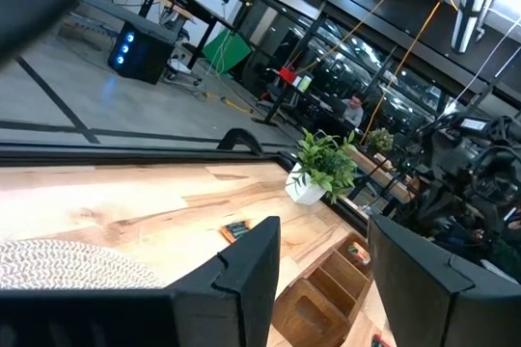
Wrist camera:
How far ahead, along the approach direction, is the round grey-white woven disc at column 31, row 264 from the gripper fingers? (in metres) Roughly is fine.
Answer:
About 0.10 m along the axis.
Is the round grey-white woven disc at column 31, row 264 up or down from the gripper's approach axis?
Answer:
You'd move down.
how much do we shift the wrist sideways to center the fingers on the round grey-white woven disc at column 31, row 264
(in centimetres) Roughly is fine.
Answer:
Roughly 21 cm to the left.
